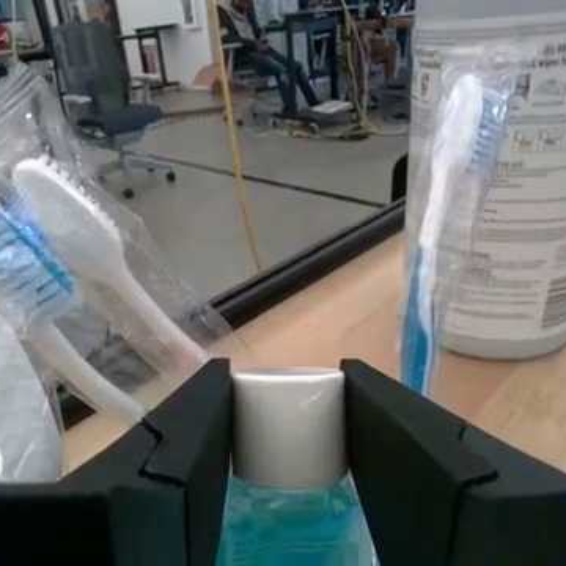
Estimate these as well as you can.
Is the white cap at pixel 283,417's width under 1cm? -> No.
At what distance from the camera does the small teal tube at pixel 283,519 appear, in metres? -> About 0.103m.
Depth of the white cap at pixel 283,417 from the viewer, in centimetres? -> Roughly 9.2cm from the viewpoint.
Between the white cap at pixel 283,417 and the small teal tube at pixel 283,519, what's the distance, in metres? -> 0.026m or so.
